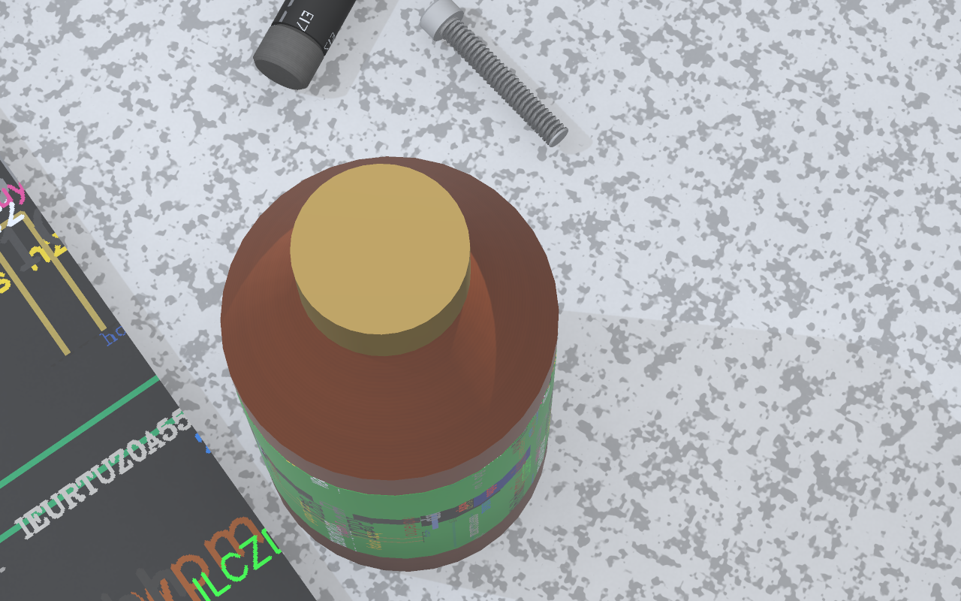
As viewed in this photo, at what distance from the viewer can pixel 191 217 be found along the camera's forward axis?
525mm

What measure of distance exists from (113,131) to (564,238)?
4.13 inches

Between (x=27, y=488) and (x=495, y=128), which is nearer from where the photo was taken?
(x=27, y=488)

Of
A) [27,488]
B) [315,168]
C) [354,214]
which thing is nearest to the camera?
[354,214]

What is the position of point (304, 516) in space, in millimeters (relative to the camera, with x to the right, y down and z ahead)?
(-36, 44, 481)

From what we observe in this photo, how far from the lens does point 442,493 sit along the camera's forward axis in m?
0.435

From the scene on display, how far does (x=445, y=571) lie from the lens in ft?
1.642

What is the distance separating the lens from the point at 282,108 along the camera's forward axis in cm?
53.2

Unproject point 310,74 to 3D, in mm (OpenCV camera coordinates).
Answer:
(-38, -51, 525)

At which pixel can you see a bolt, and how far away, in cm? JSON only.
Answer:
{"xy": [490, 69], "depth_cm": 52.8}

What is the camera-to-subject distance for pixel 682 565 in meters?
0.501

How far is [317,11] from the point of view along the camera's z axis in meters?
0.525

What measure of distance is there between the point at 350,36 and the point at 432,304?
0.535ft

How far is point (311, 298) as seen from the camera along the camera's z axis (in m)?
0.388

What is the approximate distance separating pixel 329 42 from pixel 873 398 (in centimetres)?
14.5

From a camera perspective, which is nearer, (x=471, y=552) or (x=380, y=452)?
(x=380, y=452)

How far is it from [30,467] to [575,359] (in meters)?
0.119

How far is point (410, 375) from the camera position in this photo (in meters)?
0.404
